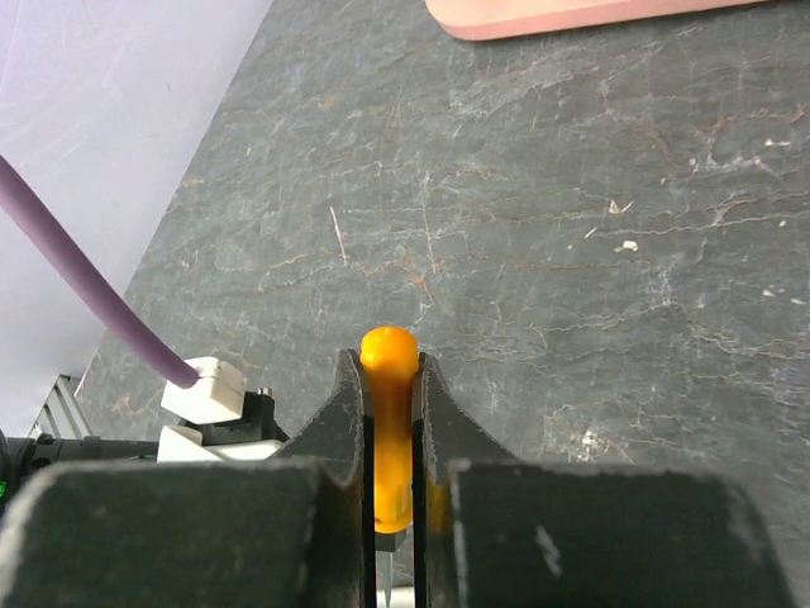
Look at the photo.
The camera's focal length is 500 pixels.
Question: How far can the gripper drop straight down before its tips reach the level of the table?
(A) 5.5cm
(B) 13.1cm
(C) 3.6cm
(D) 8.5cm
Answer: (B) 13.1cm

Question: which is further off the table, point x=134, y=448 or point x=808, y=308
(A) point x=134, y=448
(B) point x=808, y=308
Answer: (A) point x=134, y=448

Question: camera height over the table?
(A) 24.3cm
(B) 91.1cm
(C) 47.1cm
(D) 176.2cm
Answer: (A) 24.3cm

